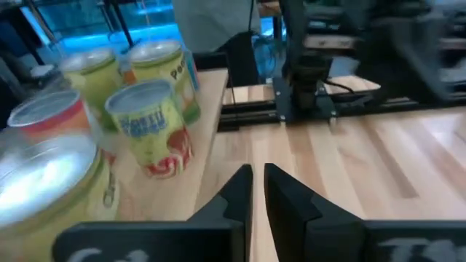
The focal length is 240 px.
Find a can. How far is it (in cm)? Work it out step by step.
Location: (165, 156)
Opposite edges: (134, 85), (167, 177)
Size in pixels = √((167 − 134)² + (177 − 85)²) = 98 px
Physical size ≈ 8.5 cm
Distance from the camera = focal length × physical size / size in pixels = 240 × 8.5 / 98 = 20.8 cm
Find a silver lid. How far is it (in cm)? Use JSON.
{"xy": [44, 167], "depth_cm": 11.3}
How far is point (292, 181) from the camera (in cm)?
8.4
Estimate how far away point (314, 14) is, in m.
0.21
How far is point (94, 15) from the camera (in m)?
2.82
